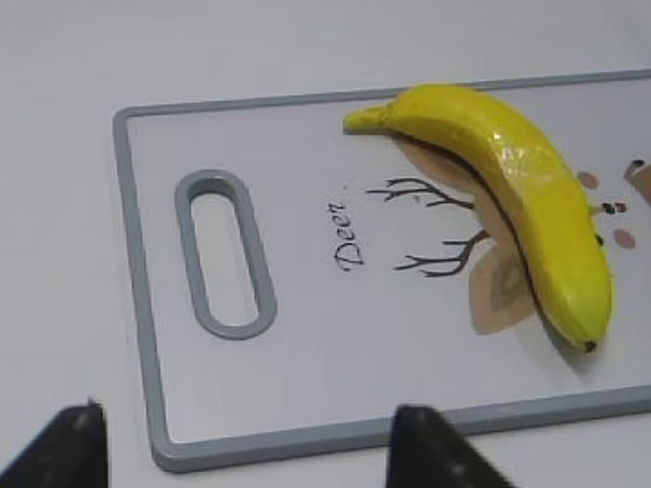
The board @ (379,263) lies, in relation to the handle, on the right side of it in the image.
Vertical direction of the board @ (379,263) from the handle in the frame: down
